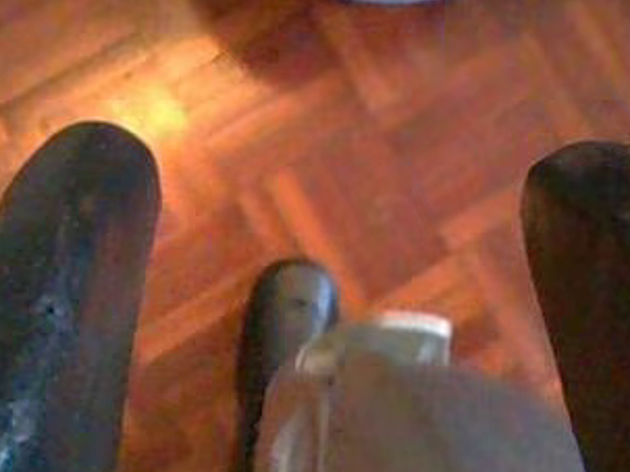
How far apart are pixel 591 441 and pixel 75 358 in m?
0.055

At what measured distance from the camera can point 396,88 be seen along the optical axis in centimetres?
66.5

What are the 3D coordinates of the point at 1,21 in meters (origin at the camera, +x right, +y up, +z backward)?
(-0.250, 0.170, -0.644)

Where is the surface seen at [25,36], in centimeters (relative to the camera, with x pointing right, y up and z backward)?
(-23.2, 15.9, -65.2)

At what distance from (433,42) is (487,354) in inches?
9.74

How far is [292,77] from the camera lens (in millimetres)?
655

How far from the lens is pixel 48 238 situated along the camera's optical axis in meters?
0.073

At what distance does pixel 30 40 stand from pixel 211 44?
0.145 meters

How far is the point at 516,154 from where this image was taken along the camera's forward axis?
0.670 m

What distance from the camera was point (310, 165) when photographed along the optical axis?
2.164ft

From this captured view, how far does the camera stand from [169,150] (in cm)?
65.4

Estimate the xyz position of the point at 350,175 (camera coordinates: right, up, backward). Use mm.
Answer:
(26, 48, -661)

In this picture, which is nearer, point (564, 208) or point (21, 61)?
point (564, 208)

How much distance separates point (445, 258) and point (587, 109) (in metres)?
0.166

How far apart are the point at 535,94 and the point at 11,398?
0.652m

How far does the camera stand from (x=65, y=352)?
0.065 m

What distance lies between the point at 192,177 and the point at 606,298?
0.584 metres

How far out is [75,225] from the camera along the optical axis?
0.075 m

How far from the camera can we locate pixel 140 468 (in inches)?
25.92

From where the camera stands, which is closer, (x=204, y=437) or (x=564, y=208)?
(x=564, y=208)
